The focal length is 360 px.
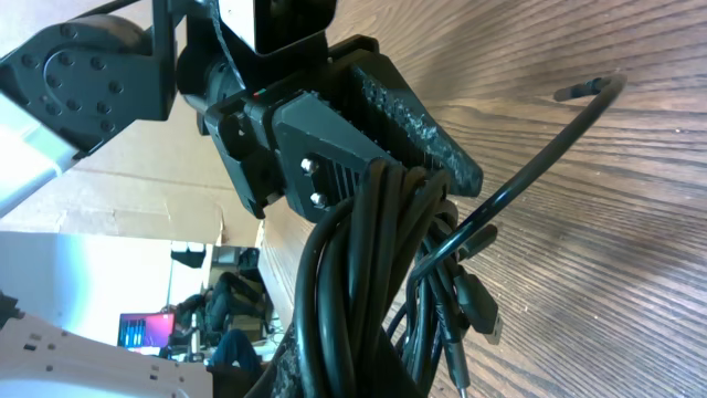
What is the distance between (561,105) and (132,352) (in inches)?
16.90

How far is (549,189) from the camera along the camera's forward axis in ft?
0.71

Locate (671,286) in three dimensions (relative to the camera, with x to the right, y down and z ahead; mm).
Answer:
(144, 40, 159)

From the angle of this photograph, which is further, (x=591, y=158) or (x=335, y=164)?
(x=591, y=158)

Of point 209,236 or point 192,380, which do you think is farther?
point 209,236

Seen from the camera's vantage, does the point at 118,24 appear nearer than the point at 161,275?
Yes

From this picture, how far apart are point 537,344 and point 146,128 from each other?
0.79 metres

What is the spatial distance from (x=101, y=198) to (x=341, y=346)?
2.832 ft

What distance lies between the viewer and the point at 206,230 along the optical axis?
85.7cm

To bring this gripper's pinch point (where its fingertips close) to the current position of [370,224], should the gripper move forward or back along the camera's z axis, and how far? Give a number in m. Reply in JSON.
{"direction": "back", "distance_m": 0.018}

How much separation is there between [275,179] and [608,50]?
0.20 meters

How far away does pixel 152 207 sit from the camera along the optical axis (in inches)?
31.28

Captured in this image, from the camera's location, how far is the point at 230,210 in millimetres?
867

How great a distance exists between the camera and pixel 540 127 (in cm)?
22.9

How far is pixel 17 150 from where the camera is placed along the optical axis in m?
0.20

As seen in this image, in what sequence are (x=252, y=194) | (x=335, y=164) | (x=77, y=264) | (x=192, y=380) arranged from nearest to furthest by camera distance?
(x=335, y=164)
(x=252, y=194)
(x=192, y=380)
(x=77, y=264)

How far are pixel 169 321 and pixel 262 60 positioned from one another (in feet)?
9.76

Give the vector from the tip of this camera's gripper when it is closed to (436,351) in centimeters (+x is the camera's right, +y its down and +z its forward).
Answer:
(3.3, 2.3, 4.0)

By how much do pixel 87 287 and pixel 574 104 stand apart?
12.969 feet

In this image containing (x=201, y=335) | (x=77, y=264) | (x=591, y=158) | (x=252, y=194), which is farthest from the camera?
(x=77, y=264)

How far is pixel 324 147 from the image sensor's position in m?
0.14

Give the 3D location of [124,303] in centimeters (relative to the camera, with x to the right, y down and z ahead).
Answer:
(-210.3, 99.1, 330.8)

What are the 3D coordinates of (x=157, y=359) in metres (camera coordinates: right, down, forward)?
(-0.200, 0.169, 0.369)

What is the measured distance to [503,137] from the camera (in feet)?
0.84

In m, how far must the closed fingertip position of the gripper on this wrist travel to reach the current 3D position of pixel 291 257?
0.60

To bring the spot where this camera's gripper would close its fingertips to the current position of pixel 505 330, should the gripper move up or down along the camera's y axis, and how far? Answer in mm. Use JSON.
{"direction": "down", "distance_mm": 52}

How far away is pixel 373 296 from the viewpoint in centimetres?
7.2
